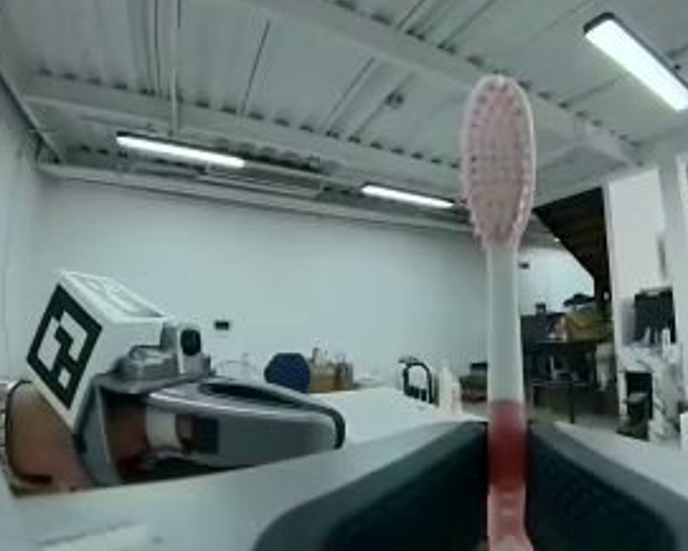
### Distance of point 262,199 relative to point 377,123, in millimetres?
1985 millimetres.

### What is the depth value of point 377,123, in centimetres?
339.1 centimetres.

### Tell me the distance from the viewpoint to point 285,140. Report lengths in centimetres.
368.7 centimetres.

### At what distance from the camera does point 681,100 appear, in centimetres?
164.8 centimetres.

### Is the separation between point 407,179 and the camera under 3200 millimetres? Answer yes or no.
No.

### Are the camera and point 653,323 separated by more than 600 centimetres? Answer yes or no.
No.

